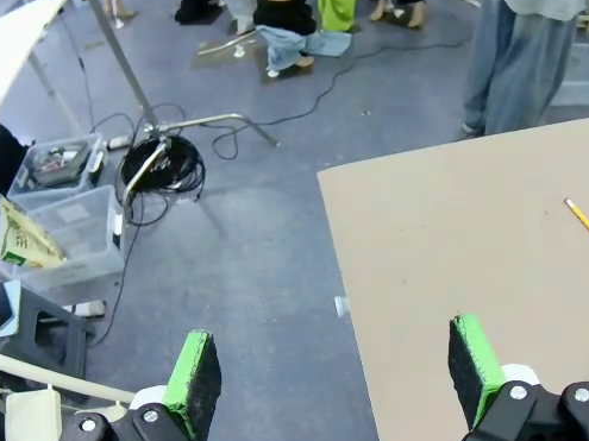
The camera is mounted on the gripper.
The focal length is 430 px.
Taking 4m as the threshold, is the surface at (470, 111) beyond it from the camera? no
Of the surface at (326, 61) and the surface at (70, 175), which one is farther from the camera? surface at (326, 61)
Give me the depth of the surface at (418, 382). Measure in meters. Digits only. 0.47
